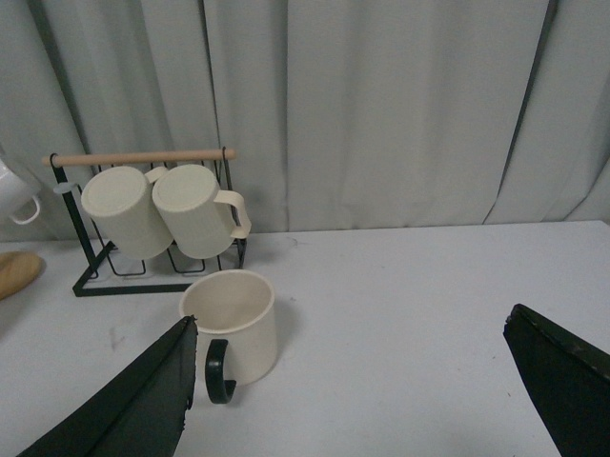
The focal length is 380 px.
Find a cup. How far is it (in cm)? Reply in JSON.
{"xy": [230, 302], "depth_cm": 44.2}
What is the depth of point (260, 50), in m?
0.468
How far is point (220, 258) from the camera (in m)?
0.565
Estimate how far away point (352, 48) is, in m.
0.471
